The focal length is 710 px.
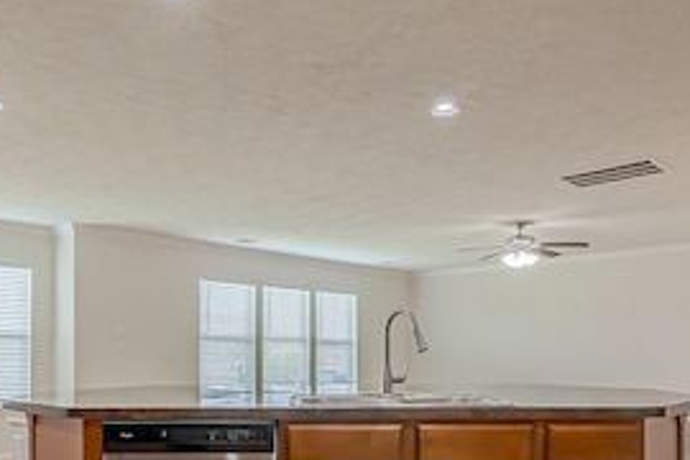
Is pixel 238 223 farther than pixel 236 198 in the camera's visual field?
Yes

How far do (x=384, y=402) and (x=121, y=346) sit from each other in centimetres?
523

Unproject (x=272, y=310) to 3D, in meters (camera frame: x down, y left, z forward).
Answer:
(1.11, 1.01, 9.32)

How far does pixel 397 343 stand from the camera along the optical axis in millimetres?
11064

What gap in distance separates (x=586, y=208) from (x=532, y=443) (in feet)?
13.9

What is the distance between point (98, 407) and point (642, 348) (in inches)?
308

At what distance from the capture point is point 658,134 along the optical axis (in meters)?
4.36

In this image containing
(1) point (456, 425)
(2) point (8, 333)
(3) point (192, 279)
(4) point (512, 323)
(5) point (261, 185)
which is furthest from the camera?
(4) point (512, 323)

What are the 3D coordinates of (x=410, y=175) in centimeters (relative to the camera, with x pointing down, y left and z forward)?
(-38, -45, 525)

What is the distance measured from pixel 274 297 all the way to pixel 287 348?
756 millimetres

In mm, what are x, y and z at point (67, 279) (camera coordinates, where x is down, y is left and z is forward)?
(531, 2885, 7057)

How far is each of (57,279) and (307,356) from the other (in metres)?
3.83

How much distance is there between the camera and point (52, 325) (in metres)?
7.21

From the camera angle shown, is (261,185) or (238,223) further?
(238,223)

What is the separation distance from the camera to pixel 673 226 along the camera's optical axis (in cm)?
740

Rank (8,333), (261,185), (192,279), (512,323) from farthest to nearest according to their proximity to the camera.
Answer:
(512,323) → (192,279) → (8,333) → (261,185)

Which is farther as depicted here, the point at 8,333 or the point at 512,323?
the point at 512,323

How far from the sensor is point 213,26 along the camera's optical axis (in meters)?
2.82

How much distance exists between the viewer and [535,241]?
8.05 metres

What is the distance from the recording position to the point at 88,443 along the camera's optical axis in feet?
8.08

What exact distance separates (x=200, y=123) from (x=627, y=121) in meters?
2.37

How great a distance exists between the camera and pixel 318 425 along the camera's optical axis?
2.58 m

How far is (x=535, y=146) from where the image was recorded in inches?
180
